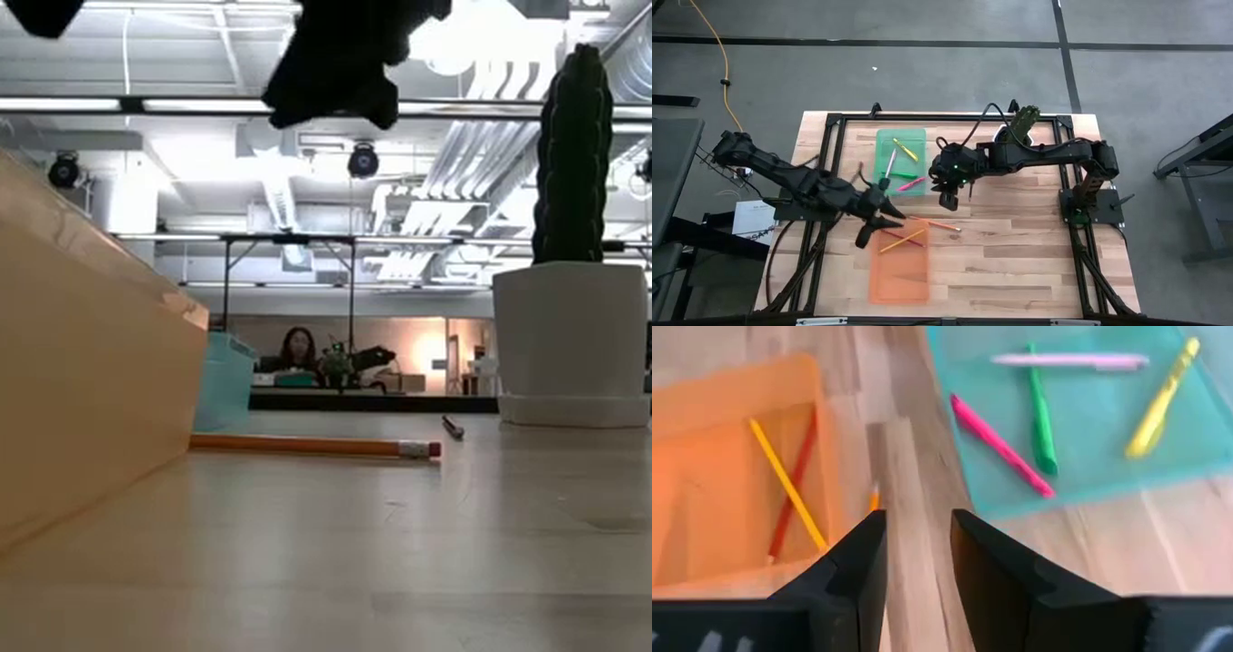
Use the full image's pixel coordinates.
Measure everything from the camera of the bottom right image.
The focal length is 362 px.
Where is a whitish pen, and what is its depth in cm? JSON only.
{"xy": [1070, 360], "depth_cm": 34.8}
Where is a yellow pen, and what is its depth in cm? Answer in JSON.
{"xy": [1161, 402], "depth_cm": 31.6}
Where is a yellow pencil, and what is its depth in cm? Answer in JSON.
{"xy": [788, 484], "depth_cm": 34.3}
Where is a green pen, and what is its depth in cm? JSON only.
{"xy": [1038, 423], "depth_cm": 32.7}
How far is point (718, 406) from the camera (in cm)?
37.0
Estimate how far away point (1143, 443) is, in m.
0.310
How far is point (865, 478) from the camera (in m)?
0.343
